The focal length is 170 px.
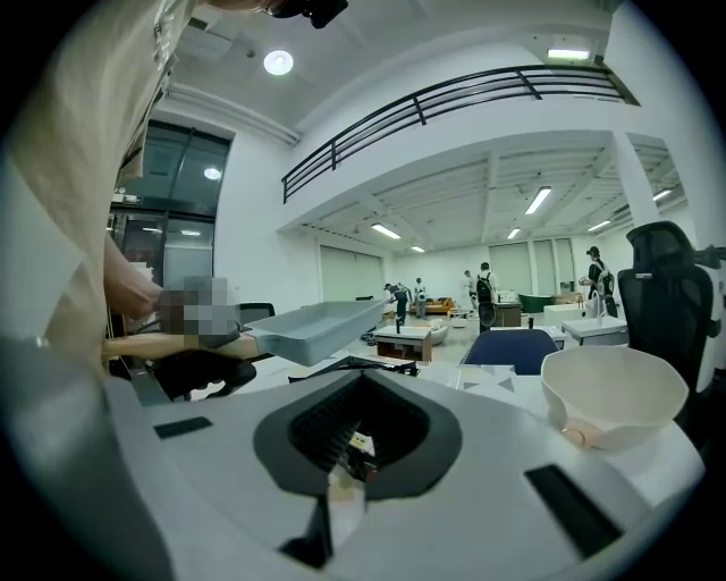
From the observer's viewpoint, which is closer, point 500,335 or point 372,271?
point 500,335

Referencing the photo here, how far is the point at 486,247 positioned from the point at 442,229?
5.916 ft

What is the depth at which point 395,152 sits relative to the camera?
166.3cm

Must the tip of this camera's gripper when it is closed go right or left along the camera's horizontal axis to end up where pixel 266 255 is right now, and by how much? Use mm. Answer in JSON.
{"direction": "left", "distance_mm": 1905}

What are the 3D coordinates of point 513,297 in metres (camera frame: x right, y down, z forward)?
(4.694, 0.359, 4.336)

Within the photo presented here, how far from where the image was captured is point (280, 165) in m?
3.222

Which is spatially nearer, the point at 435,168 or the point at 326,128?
the point at 435,168

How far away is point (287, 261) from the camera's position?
3.459m

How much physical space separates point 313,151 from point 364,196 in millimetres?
1484

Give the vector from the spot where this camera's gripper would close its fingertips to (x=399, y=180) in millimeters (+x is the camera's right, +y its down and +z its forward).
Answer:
(549, -1609, 2157)

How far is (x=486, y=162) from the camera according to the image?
66.54 inches

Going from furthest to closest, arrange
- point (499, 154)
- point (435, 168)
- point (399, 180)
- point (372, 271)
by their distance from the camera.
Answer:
point (372, 271) > point (399, 180) > point (435, 168) > point (499, 154)

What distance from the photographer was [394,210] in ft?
10.480

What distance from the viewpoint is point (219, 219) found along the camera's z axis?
2384 millimetres

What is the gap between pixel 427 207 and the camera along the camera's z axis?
3.111 m

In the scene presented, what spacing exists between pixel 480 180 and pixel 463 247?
3291 millimetres

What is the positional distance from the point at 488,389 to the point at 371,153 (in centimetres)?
246.8

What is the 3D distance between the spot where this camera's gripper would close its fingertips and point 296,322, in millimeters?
277

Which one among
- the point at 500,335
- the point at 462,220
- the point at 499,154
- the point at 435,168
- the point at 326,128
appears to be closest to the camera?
the point at 500,335

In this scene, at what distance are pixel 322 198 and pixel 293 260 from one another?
5.461ft

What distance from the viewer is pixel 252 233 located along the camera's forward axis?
112.54 inches

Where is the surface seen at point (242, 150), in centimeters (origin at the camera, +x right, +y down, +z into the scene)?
(-247.7, -279.2, 250.8)

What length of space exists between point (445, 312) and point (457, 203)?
3448mm

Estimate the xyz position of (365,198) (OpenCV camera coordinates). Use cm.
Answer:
(4.4, -140.7, 254.5)

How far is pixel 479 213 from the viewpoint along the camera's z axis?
3250 mm

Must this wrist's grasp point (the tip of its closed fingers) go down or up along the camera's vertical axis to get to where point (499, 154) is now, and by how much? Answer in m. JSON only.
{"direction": "up", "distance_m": 1.475}

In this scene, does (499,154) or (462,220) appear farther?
(462,220)
